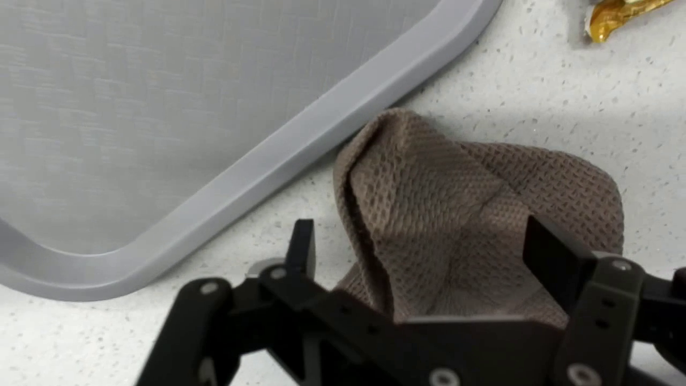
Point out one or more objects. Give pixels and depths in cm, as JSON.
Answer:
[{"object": "crumpled brown cloth", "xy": [439, 203], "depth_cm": 19.5}, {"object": "grey tray", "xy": [321, 126], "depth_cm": 19.3}]

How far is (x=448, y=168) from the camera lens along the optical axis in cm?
19.3

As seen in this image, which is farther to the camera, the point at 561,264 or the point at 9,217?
the point at 9,217

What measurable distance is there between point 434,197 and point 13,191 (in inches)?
8.24

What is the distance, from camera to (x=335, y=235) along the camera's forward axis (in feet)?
0.781

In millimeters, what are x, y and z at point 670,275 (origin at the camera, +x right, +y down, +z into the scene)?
(246, 66, 297)

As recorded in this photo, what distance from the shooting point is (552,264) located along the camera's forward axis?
0.137 meters

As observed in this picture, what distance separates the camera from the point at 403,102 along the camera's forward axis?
207 millimetres

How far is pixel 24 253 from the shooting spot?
20.5 centimetres

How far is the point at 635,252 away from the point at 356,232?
220 millimetres

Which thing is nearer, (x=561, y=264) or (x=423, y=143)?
(x=561, y=264)

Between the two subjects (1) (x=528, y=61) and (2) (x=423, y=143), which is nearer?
(2) (x=423, y=143)

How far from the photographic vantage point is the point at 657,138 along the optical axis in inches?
9.48

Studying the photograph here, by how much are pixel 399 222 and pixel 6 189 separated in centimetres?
19.4

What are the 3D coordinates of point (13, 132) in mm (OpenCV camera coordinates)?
(-156, -26, 183)

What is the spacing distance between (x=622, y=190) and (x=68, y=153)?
32.2cm

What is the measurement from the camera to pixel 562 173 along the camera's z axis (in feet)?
0.665

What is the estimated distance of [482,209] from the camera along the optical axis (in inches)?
7.95
